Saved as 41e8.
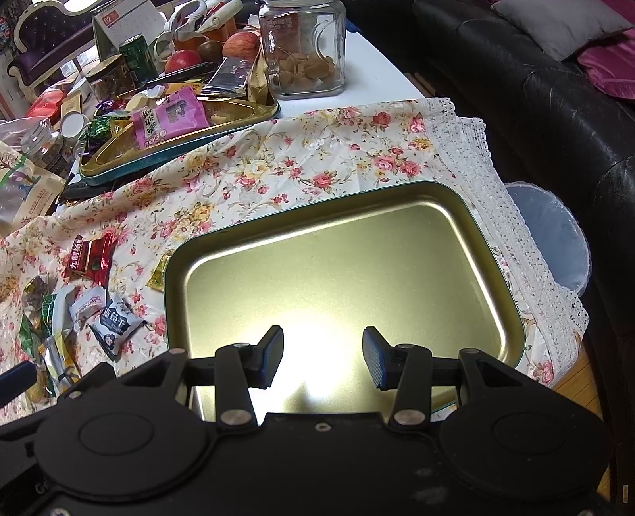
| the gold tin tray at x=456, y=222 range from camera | 29.7 cm. |
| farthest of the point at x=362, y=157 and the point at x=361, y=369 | The point at x=362, y=157. |
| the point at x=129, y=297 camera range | 27.5 cm. |
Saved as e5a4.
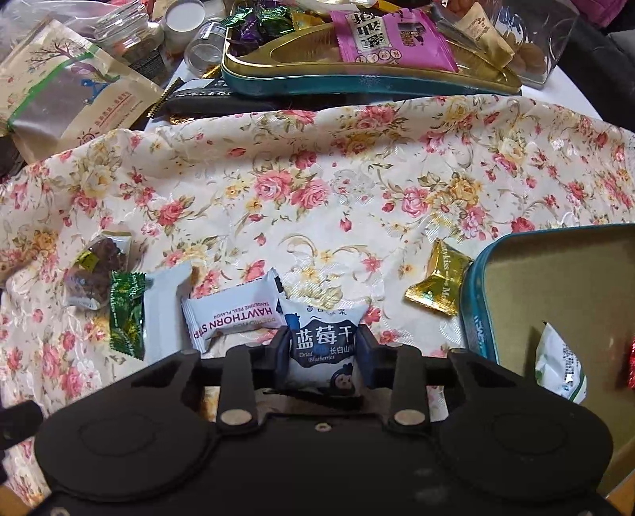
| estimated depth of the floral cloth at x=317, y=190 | 20.7 cm. |
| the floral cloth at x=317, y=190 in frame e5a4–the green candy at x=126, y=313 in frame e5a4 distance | 15.6 cm. |
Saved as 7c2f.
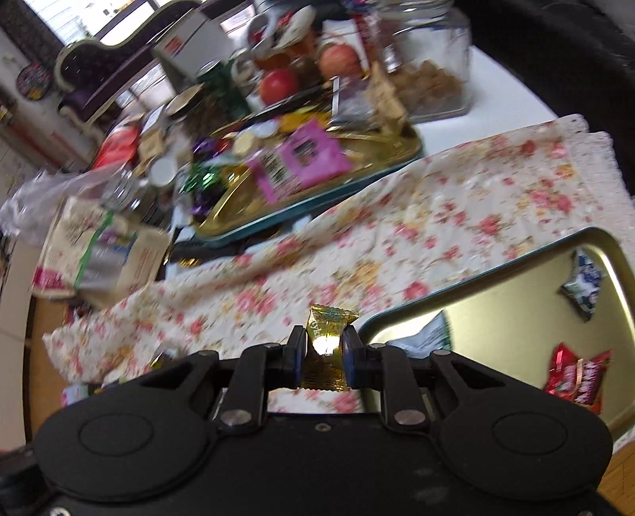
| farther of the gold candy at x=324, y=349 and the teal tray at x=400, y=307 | The teal tray. |
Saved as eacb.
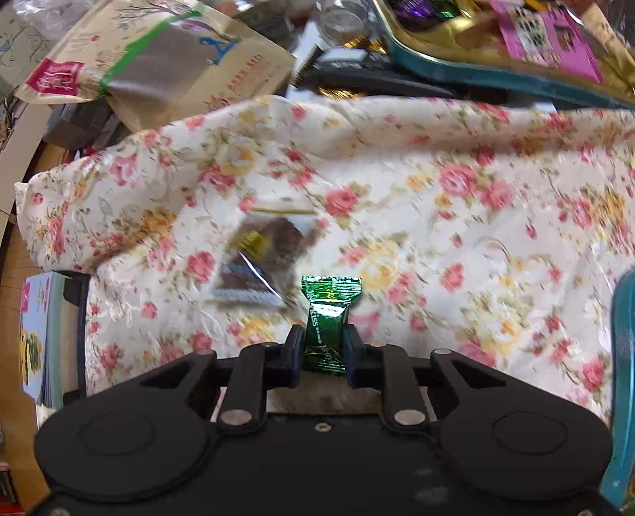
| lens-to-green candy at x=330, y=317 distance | 14.0 cm. |
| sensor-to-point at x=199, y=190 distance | 20.1 cm. |
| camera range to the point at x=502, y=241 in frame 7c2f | 27.3 cm. |
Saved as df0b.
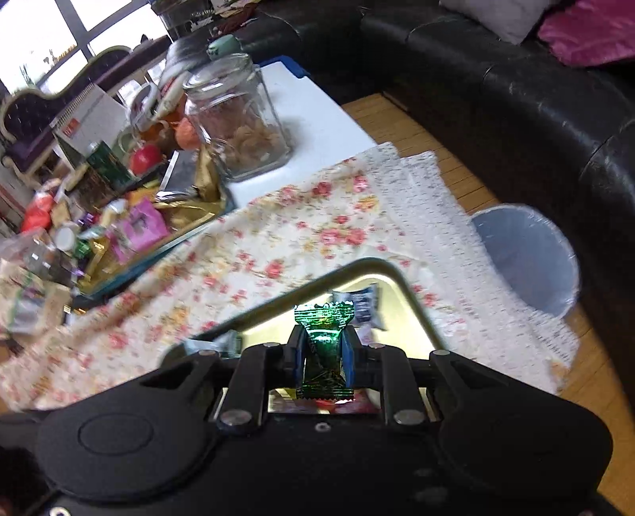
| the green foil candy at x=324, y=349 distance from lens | 13.0 cm. |
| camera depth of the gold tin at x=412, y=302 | 29.6 cm. |
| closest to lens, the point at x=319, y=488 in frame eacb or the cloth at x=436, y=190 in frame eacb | The point at x=319, y=488 in frame eacb. |
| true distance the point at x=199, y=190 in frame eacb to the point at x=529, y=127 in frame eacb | 23.7 cm. |
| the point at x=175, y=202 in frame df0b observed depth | 39.7 cm. |
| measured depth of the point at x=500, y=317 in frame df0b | 27.4 cm. |
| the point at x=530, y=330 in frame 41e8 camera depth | 24.8 cm. |
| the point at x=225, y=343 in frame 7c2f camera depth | 33.1 cm. |
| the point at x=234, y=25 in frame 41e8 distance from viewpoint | 55.7 cm. |
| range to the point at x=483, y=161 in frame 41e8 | 34.9 cm. |
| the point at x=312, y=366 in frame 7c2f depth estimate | 12.3 cm. |
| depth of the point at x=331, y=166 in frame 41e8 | 34.7 cm. |
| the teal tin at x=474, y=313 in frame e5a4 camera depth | 14.9 cm. |
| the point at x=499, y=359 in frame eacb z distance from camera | 14.5 cm. |
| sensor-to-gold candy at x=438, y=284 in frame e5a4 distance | 16.7 cm. |
